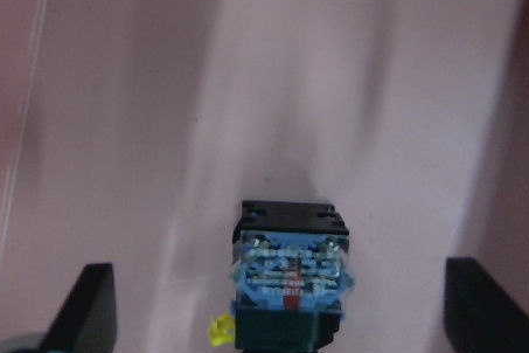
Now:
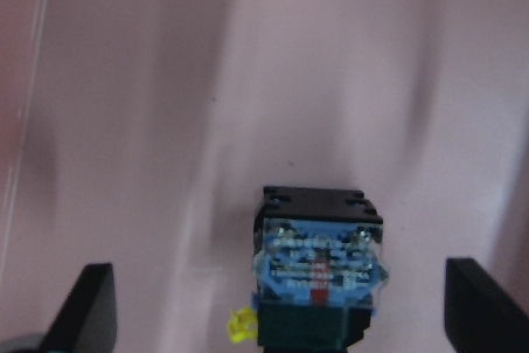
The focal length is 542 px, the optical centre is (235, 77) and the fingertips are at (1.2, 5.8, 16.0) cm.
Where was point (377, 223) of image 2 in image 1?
[345, 234]
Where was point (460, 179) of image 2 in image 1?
[423, 194]
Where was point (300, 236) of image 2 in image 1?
[274, 247]
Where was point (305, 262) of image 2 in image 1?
[278, 270]
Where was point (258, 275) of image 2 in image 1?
[235, 283]
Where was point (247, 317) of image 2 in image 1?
[226, 322]
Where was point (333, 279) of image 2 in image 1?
[304, 287]
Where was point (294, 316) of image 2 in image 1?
[269, 320]
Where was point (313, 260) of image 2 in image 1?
[286, 268]
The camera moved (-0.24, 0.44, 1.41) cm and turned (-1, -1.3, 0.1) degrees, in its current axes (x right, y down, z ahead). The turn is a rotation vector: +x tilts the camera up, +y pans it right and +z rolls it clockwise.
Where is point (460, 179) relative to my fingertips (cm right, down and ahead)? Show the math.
In image 1: (423, 194)
Lens distortion: small
With the camera's turn undone = (423, 194) rotated by (1, 1.3, -0.1) degrees = (436, 185)
Parallax in x = 436 - 460 = -24 px
Pixels from centre = 436 - 235 = 201 px
Depth = (focal length · move right - pixels from centre · move ahead) / parallax = (542 · (-0.24) - 201 · 1.41) / (-24) = (-130.08 - 283.41) / (-24) = -413.49 / (-24) = 17.2 cm
Right of the camera = (x - centre x) · depth / focal length = (460 - 235) · 17.2 / 542 = 7.1 cm
Down from the camera = (y - centre y) · depth / focal length = (179 - 77) · 17.2 / 542 = 3.2 cm
From the fingertips = (right, down, depth) - fingertips = (7.1, 3.2, 17.2) - (1.2, 5.8, 16.0) = (5.9, -2.6, 1.2) cm
Between the fingers? no
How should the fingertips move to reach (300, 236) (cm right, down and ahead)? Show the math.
In image 1: (274, 247)
Lens distortion: small
With the camera's turn undone = (274, 247) rotated by (1, 1.3, -0.1) degrees = (286, 237)
Parallax in x = 286 - 300 = -14 px
Pixels from centre = 286 - 235 = 51 px
Depth = (focal length · move right - pixels from centre · move ahead) / parallax = (542 · (-0.24) - 51 · 1.41) / (-14) = (-130.08 - 71.91) / (-14) = -201.99 / (-14) = 14.4 cm
Right of the camera = (x - centre x) · depth / focal length = (300 - 235) · 14.4 / 542 = 1.7 cm
Down from the camera = (y - centre y) · depth / focal length = (236 - 77) · 14.4 / 542 = 4.2 cm
From the fingertips = (right, down, depth) - fingertips = (1.7, 4.2, 14.4) - (1.2, 5.8, 16.0) = (0.5, -1.6, -1.6) cm
Between the fingers? maybe
